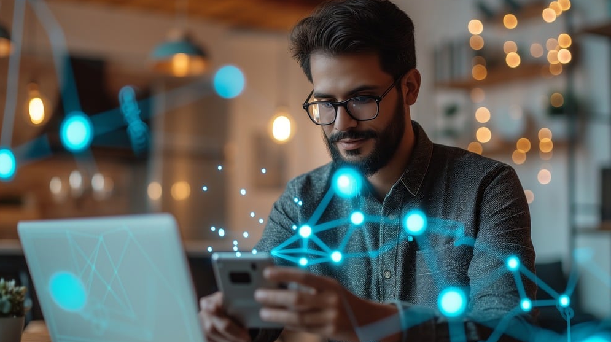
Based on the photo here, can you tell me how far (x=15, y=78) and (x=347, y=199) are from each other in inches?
213

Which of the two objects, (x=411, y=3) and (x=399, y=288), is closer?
(x=399, y=288)

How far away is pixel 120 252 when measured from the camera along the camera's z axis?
116 cm

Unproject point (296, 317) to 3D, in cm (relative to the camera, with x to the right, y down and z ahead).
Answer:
(-1, 23, 118)

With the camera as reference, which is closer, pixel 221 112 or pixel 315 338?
pixel 315 338

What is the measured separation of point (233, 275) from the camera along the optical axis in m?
1.22

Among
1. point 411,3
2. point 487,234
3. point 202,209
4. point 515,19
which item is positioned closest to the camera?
point 487,234

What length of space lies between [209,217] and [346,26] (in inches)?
235

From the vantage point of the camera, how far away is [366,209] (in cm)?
196

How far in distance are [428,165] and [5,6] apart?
580 cm

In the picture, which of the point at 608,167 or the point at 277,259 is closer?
the point at 277,259

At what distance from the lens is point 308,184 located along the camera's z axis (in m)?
2.05

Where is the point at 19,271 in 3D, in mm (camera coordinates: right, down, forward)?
(-1011, 357, 2724)

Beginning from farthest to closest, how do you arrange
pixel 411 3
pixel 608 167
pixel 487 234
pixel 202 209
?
pixel 202 209 → pixel 411 3 → pixel 608 167 → pixel 487 234

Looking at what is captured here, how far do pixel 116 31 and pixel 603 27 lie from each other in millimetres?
4556

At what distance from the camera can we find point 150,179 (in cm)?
727

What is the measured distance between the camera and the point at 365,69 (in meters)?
1.85

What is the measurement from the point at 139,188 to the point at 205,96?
1137 millimetres

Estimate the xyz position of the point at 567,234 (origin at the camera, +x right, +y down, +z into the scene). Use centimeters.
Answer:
(173, 42, 498)

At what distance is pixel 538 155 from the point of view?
16.9 feet

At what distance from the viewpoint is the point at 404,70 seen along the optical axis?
194cm

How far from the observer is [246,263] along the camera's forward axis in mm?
1188

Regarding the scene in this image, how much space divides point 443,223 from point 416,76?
43cm
